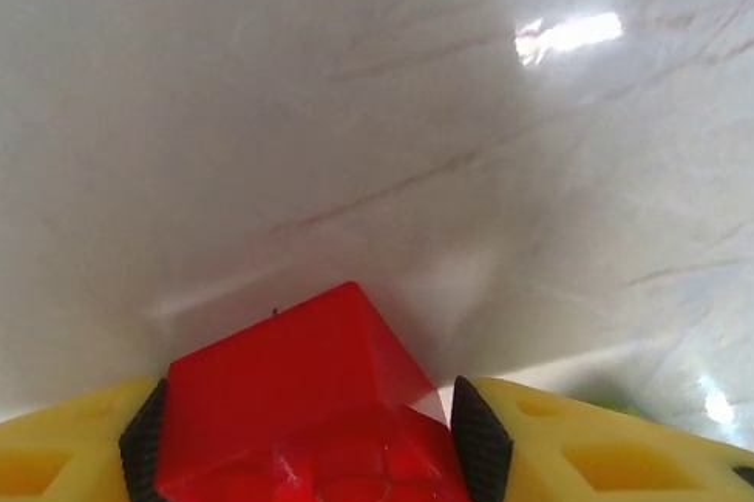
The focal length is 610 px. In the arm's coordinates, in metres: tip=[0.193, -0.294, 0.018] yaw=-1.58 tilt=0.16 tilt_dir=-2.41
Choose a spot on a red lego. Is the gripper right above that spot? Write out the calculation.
Red lego: pixel (306, 439)
Spot straight below the gripper: (314, 409)
Gap right in the picture ≈ -0.003 m
Gap up in the picture ≈ 0.016 m (measured parallel to the ground, though from here the point appears below the landing spot)
Picture right, in the arm's axes = (cos(yaw), sin(yaw)) = (cos(-1.58), sin(-1.58)) = (-0.009, -1.000)
Picture up, in the arm's axes = (-sin(yaw), cos(yaw)) = (1.000, -0.009)
Move = gap right × picture right + gap up × picture up = -0.003 × (-0.009, -1.000) + 0.016 × (1.000, -0.009) = (0.016, 0.003) m
New position = tip + move = (0.193, -0.294) + (0.016, 0.003) = (0.209, -0.291) m
Distance to move = √(0.016² + 0.003²) = 0.016 m
Lined up (within 0.02 m)? 0.016 < 0.02, so yes
